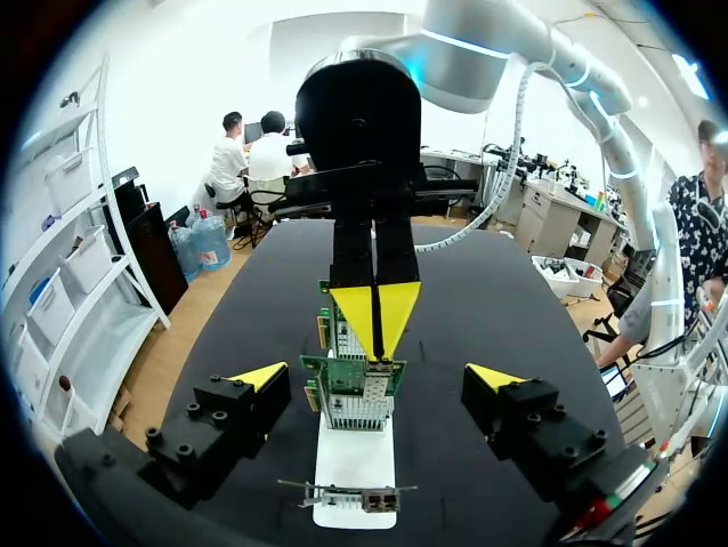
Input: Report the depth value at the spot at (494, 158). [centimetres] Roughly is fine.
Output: 201 cm
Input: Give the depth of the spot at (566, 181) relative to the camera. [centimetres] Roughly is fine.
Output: 192 cm
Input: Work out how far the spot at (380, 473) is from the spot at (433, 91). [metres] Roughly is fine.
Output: 0.41 m
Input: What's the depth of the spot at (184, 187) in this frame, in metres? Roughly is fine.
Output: 1.73 m
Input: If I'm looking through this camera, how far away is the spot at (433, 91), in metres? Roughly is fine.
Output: 0.20 m
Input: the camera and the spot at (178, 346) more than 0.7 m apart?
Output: yes
